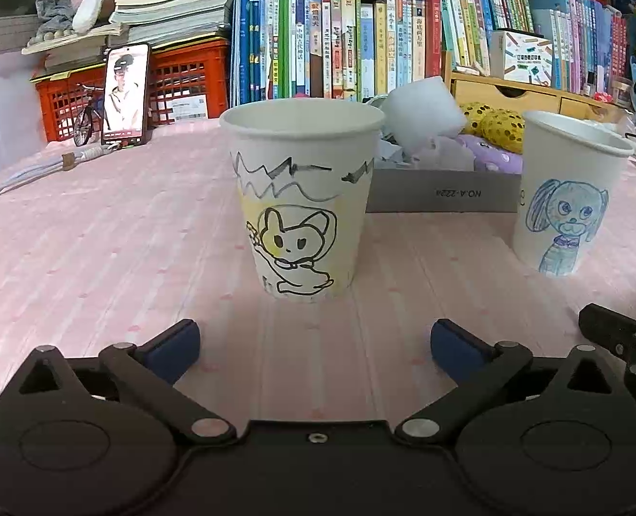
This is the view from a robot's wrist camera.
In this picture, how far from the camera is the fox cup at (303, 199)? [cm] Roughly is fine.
approximately 14 cm

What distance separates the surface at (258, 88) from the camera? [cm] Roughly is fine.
approximately 53 cm

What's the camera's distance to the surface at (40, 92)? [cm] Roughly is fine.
approximately 46 cm

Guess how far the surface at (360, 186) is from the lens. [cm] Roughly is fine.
approximately 15 cm

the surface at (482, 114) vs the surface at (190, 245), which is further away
the surface at (482, 114)

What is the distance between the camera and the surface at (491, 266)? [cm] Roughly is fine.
approximately 20 cm

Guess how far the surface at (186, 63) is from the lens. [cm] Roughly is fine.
approximately 47 cm

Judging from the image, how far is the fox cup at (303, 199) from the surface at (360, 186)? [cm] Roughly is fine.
approximately 3 cm

